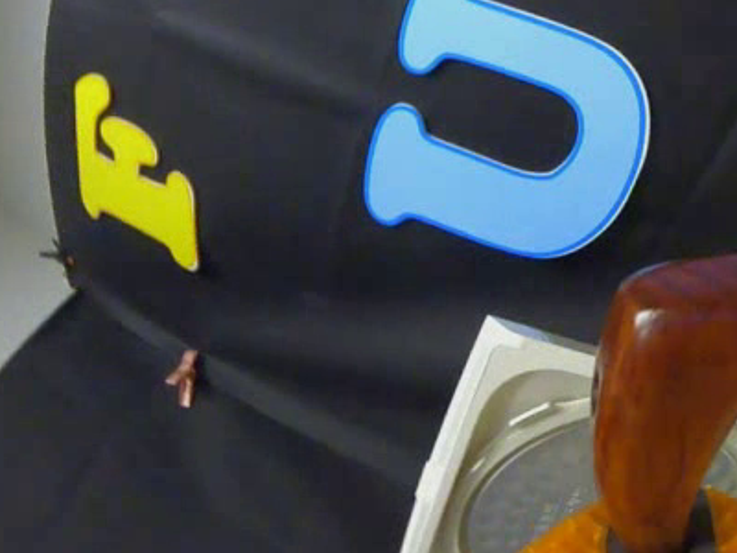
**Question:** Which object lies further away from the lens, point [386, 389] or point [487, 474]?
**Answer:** Point [386, 389]

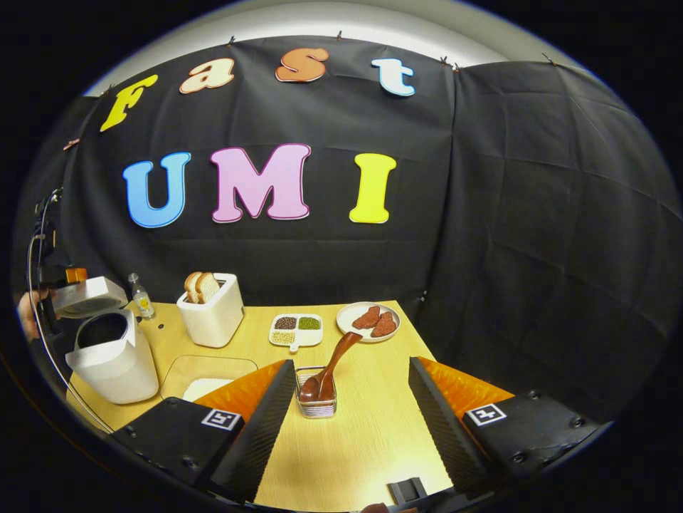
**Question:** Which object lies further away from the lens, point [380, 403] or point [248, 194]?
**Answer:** Point [248, 194]

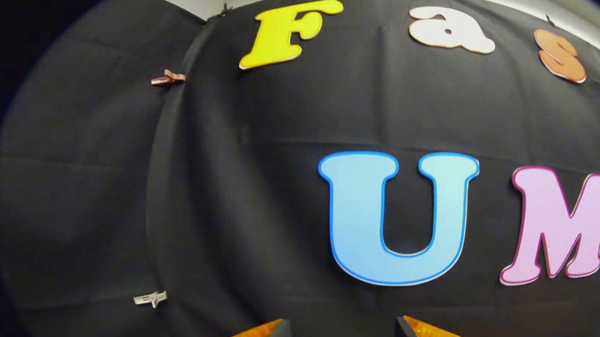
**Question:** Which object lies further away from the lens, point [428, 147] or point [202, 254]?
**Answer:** Point [202, 254]

